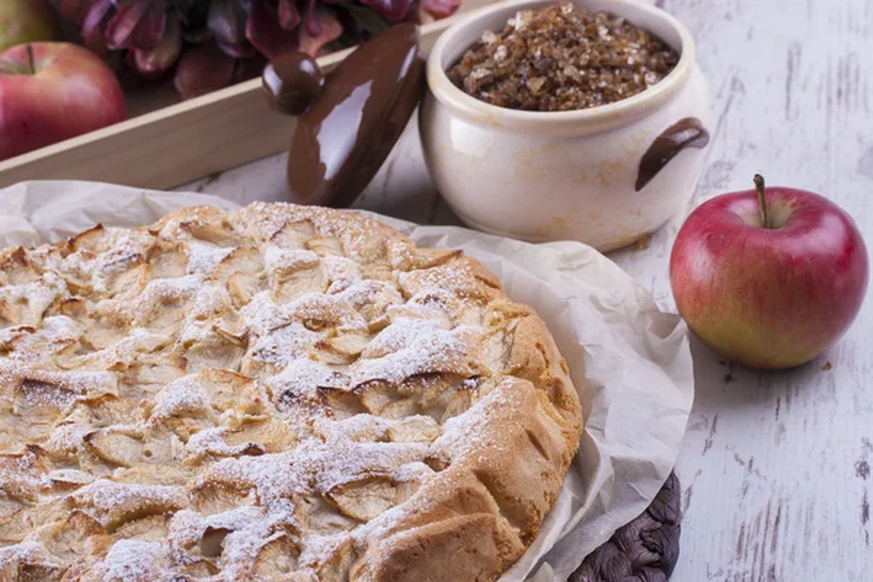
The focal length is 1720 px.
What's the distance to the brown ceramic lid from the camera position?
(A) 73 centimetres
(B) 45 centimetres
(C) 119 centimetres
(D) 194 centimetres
(A)

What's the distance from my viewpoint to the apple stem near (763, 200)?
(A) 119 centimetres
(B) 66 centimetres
(B)

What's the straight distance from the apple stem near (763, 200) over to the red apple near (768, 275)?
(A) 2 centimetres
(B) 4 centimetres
(B)

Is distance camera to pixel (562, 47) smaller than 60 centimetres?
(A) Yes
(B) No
(B)

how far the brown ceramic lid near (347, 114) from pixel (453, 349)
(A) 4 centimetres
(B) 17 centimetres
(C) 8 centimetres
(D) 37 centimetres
(B)

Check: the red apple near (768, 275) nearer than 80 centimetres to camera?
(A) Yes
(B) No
(A)

